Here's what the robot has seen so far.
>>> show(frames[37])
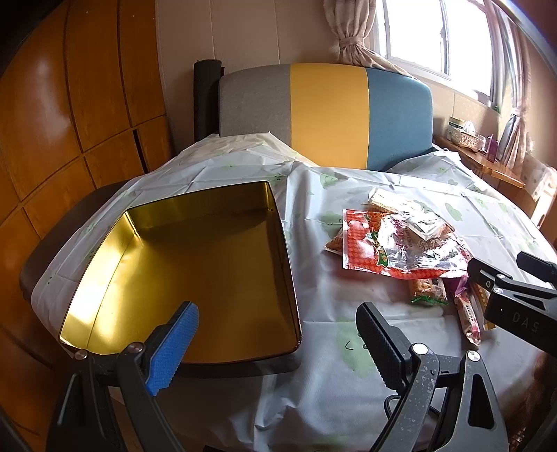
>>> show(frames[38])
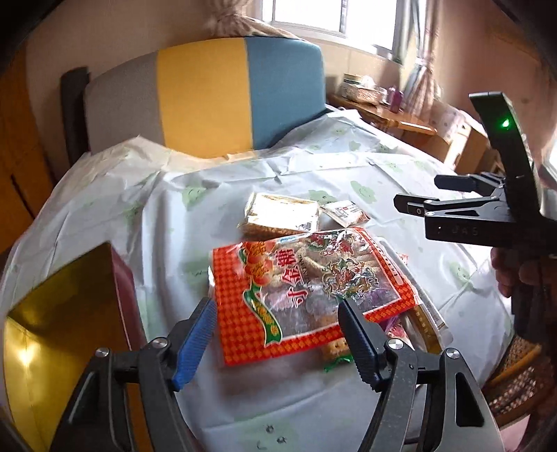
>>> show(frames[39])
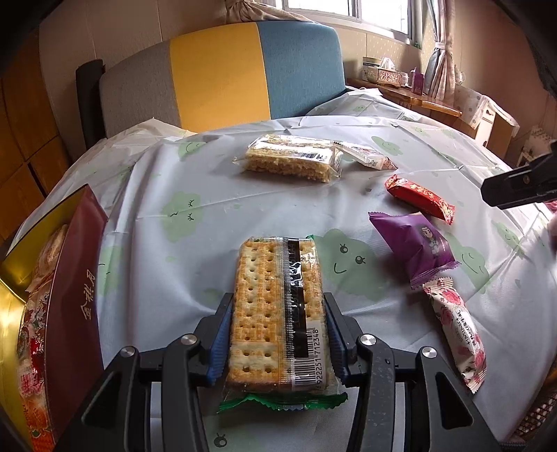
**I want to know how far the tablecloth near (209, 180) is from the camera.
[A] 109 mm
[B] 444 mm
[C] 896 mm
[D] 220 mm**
D

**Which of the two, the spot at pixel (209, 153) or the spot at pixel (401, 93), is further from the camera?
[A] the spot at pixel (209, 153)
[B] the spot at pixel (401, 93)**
B

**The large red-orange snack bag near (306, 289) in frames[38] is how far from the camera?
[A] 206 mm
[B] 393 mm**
A

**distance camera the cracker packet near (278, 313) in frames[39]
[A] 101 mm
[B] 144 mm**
A

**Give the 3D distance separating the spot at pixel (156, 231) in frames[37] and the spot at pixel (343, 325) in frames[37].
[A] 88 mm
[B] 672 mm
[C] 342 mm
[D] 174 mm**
C

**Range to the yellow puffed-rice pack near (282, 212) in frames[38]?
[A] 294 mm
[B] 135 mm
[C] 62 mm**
A

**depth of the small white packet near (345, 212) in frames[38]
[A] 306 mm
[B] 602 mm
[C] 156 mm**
A

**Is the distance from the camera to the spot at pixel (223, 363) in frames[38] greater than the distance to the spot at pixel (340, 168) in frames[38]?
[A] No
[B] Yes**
A

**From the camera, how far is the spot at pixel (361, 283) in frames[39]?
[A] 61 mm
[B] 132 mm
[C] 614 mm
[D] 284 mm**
B

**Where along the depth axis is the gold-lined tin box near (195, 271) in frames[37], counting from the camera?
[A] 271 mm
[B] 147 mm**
A

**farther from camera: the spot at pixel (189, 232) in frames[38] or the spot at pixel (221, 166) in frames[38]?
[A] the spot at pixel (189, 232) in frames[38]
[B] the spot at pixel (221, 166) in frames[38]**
B

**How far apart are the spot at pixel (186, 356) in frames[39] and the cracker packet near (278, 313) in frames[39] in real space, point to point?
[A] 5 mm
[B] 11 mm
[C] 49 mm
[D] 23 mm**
C

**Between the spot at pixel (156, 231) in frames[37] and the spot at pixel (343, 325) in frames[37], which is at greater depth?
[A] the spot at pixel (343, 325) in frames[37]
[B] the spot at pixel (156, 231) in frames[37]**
B

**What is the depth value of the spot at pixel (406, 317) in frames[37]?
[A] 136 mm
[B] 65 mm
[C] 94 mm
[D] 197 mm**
D

